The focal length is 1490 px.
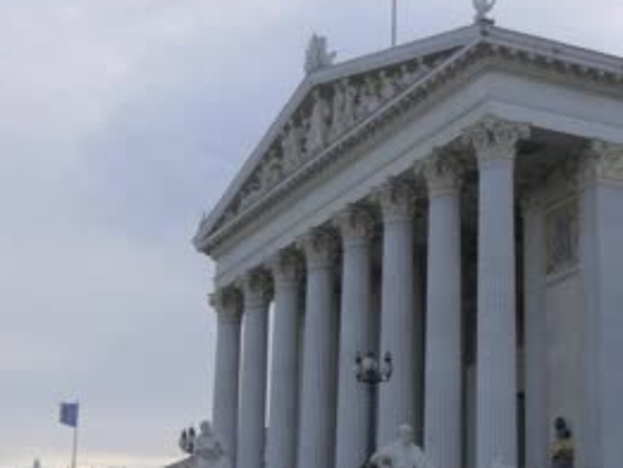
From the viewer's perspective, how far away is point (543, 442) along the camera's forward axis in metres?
43.3

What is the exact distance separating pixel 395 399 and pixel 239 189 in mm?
18365

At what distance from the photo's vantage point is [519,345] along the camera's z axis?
165 ft

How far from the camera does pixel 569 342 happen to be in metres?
43.6

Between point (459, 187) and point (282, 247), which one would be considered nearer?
point (459, 187)

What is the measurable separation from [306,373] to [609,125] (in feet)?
49.8

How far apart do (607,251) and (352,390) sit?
36.0 feet

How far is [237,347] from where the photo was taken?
63.3 meters

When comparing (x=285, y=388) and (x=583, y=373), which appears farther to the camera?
(x=285, y=388)

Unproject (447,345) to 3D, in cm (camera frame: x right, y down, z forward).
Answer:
(396, 324, 4316)

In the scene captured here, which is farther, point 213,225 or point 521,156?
point 213,225

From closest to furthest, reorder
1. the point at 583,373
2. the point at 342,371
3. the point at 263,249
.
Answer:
the point at 583,373 < the point at 342,371 < the point at 263,249

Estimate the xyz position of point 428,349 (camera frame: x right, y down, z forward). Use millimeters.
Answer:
(3450, 3419, 43724)

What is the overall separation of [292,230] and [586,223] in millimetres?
15404

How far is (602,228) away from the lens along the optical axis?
140 feet

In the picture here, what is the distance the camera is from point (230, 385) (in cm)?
6207

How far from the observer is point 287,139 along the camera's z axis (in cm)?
5739

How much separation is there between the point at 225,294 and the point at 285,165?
8360 millimetres

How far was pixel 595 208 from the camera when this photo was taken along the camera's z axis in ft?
141

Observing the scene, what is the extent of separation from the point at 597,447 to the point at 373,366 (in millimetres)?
8908

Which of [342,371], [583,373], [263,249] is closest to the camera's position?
[583,373]

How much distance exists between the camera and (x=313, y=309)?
53163mm

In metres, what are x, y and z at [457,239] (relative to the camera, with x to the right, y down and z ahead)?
(4.41, 0.17, 44.89)
